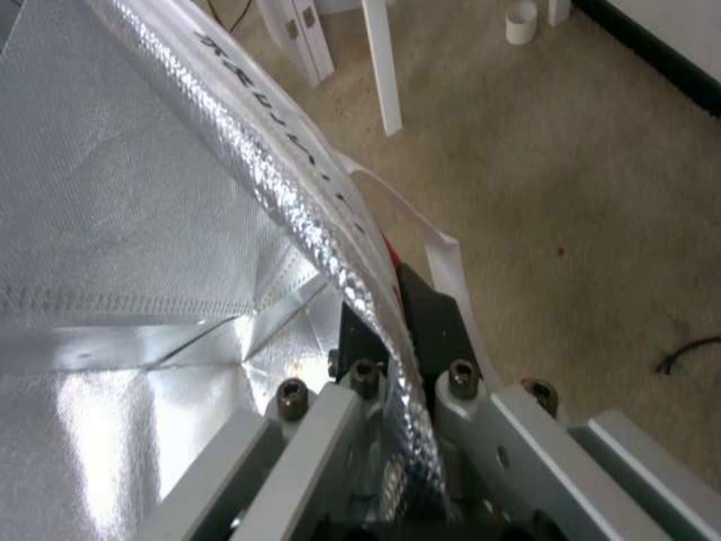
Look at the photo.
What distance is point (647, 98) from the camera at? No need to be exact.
86 centimetres
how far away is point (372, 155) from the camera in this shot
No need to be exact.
106 centimetres
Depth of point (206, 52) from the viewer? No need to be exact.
10 centimetres
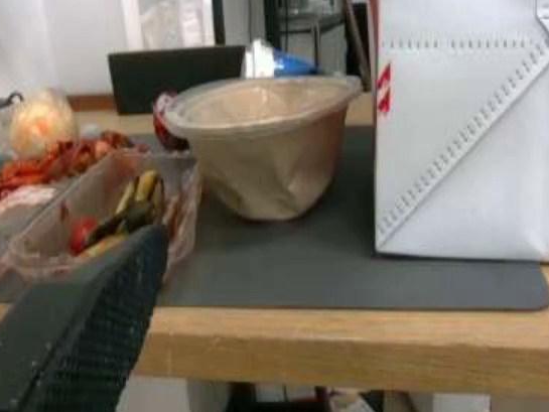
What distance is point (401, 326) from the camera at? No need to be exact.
23 centimetres
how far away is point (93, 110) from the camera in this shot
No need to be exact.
94 centimetres
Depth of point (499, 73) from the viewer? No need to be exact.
25 centimetres
